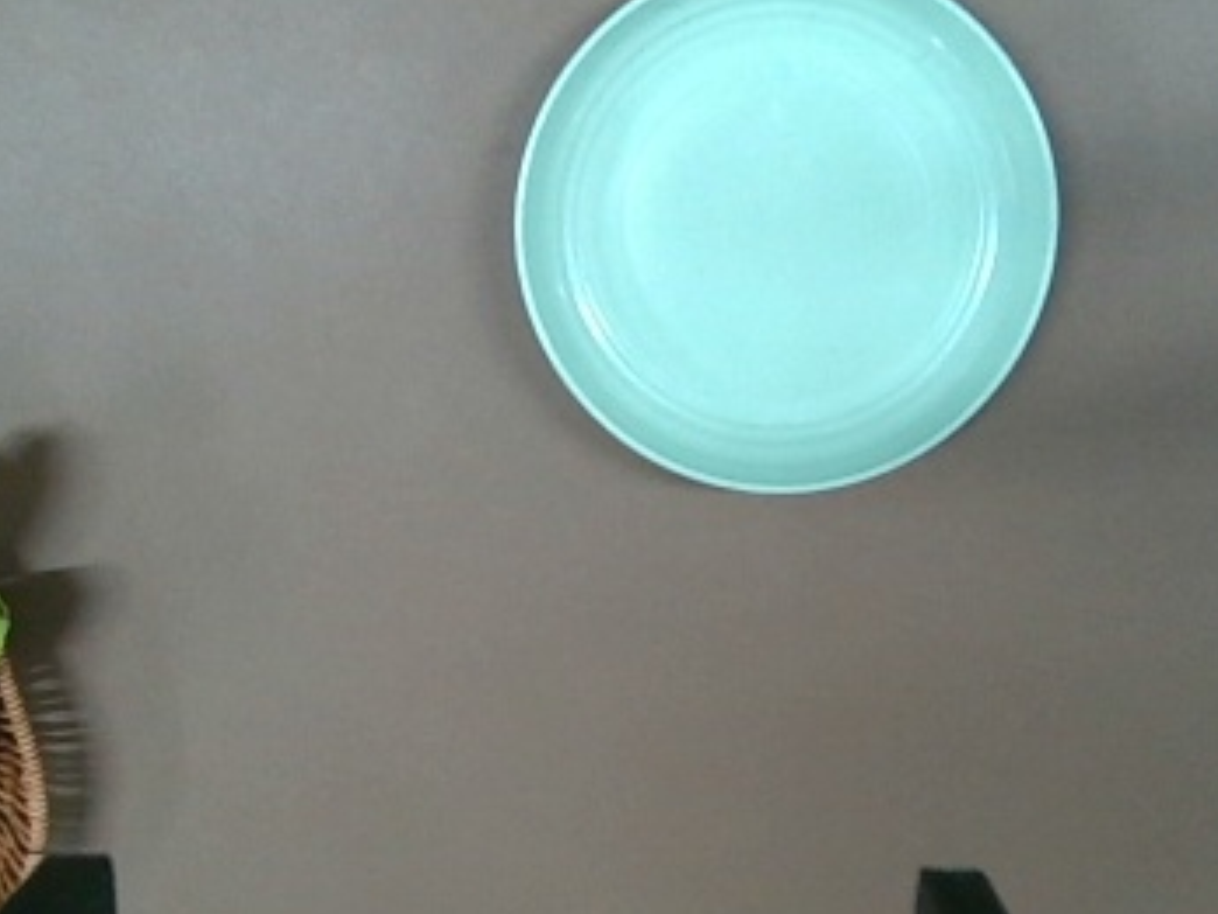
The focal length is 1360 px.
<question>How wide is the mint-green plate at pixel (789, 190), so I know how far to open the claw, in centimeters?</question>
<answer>19.9 centimeters</answer>
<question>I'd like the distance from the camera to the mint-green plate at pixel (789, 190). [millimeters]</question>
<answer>513 millimeters</answer>
